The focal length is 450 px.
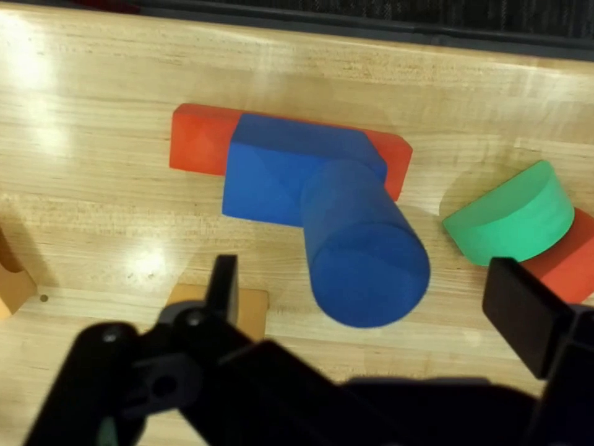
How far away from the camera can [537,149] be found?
12.59 inches

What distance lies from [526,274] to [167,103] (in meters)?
0.248

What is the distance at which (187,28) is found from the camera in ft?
0.946

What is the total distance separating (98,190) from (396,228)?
26.2 centimetres

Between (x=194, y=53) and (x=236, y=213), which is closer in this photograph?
(x=236, y=213)

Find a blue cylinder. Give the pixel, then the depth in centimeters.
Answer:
(365, 279), 14.1 centimeters

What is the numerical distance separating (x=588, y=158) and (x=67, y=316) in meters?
0.416

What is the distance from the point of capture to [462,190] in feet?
1.088

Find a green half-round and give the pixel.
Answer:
[521,230]

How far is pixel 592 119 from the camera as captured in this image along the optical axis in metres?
0.312

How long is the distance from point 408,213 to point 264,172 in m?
0.162

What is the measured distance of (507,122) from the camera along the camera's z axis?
312 mm

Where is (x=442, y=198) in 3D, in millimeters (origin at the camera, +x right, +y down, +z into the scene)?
(105, -18, 334)

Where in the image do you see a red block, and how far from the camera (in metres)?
[579, 257], 0.309 metres

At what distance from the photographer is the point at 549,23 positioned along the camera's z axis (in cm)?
121.1

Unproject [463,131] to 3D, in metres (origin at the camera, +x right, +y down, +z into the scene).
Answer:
(0.114, -0.062, 0.315)

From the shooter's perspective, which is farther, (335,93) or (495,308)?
(335,93)

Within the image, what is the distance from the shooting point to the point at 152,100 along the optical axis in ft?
1.002

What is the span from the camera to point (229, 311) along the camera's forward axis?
12.8cm

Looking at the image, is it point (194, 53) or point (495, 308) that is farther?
point (194, 53)
